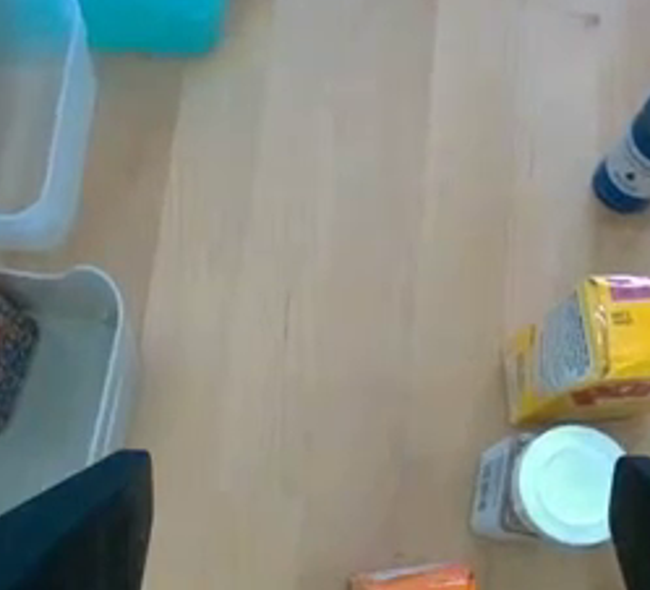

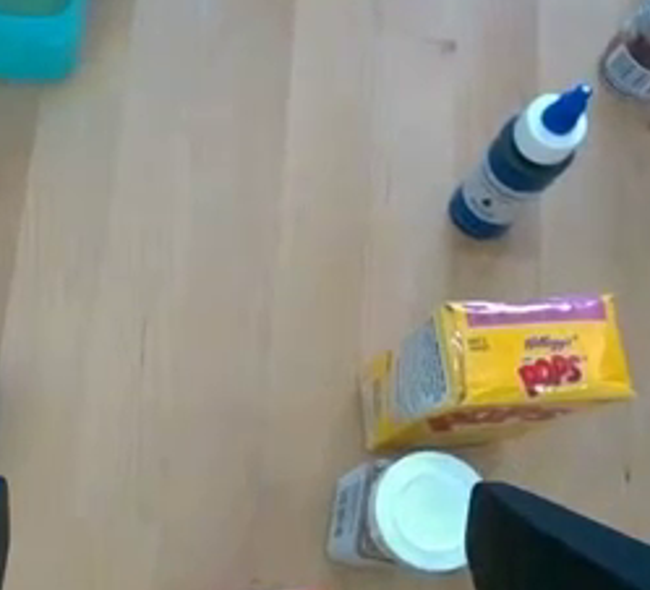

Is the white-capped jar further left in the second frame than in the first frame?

Yes

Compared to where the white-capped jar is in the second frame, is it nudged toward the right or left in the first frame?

Right

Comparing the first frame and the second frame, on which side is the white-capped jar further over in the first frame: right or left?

Right

